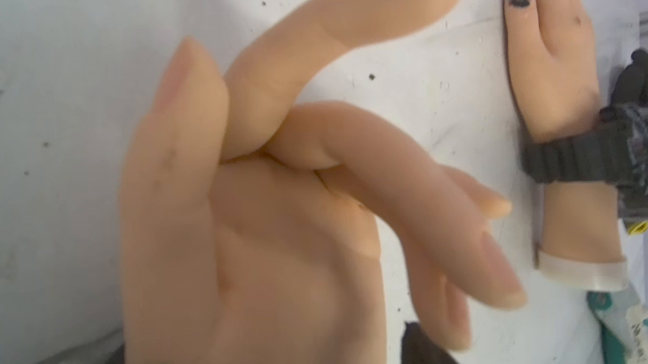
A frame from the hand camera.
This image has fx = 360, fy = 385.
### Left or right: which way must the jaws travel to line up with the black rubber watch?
Right

